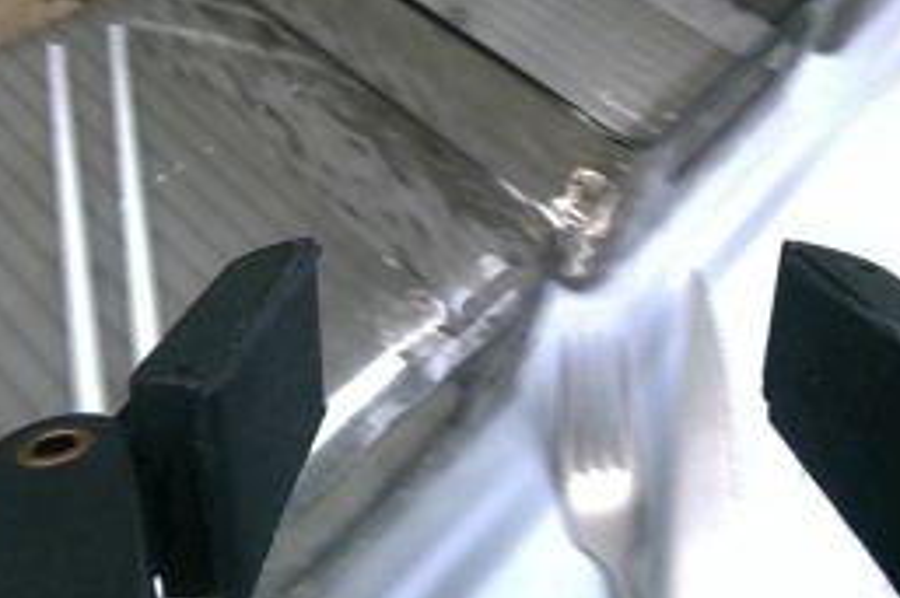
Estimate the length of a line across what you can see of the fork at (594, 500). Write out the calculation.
Actual size ≈ 2.3 cm
Edge pixels: (562, 503), (639, 498)
Size in the image = sqrt((639 - 562)^2 + (503 - 498)^2) = 77 px
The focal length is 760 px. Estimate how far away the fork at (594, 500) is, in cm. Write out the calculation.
Depth = focal length * actual size / size in the image = 760 * 2.3 / 77 = 22.7 cm
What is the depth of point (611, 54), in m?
0.329
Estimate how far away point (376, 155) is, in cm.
22.4
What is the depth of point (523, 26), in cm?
33.5
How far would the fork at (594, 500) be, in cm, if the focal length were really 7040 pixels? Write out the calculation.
Depth = focal length * actual size / size in the image = 7040 * 2.3 / 77 = 210.3 cm
